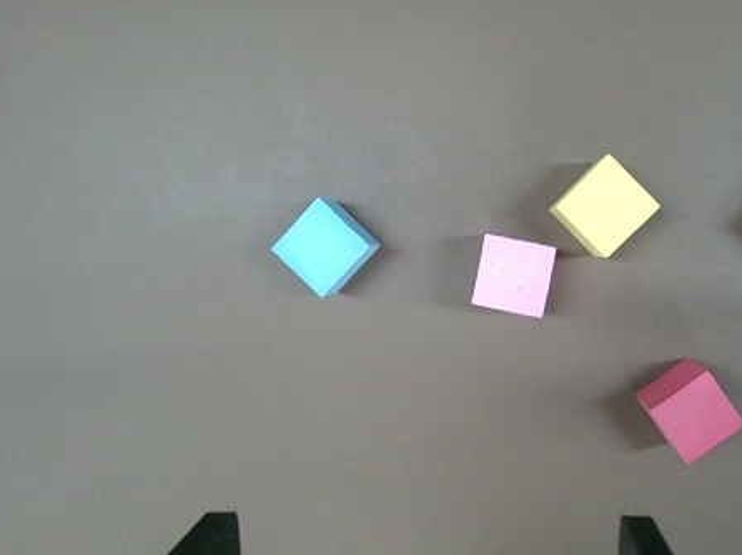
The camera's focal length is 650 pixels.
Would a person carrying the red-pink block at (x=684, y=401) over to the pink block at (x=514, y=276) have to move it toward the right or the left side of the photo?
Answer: left
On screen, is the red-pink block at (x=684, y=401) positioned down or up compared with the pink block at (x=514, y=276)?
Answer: down
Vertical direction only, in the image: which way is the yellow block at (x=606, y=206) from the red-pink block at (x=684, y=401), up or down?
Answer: up
